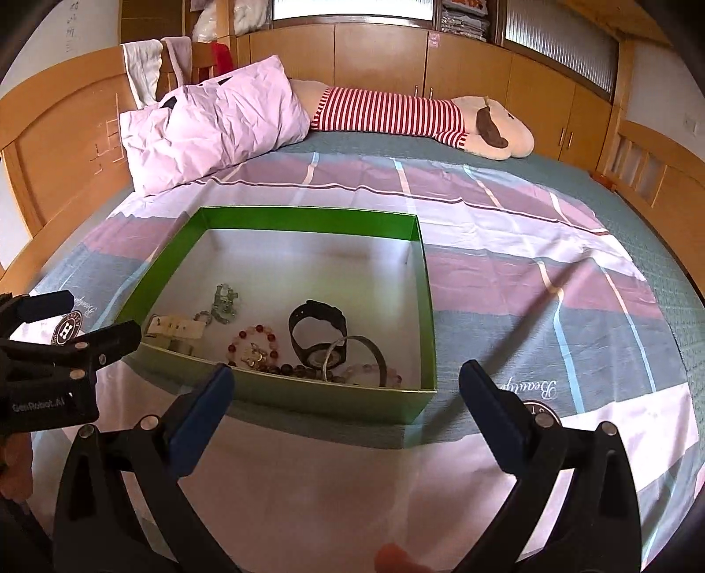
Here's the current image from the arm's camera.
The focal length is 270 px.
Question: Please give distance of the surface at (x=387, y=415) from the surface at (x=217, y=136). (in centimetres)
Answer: Estimated: 66.9 centimeters.

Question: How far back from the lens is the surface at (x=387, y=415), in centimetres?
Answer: Somewhere near 18.8 centimeters.

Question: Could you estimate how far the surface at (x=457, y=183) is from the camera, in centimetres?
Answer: It's about 54.5 centimeters away.

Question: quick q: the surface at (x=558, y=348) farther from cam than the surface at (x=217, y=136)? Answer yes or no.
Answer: no

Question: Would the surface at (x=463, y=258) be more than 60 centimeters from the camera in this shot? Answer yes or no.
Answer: no

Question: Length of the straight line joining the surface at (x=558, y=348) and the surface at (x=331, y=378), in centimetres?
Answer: Just about 26.8 centimeters.

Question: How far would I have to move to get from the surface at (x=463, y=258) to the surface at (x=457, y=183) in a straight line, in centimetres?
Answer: It comes to 28.4 centimeters.

